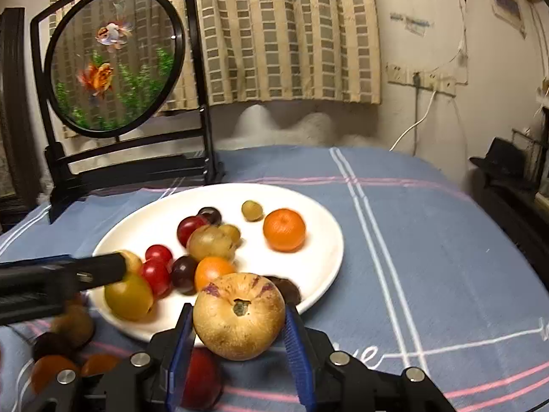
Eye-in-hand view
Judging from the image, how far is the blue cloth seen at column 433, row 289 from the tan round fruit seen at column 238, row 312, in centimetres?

19.2

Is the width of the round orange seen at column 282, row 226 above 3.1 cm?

Yes

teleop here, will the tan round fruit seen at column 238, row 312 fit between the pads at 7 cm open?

Yes

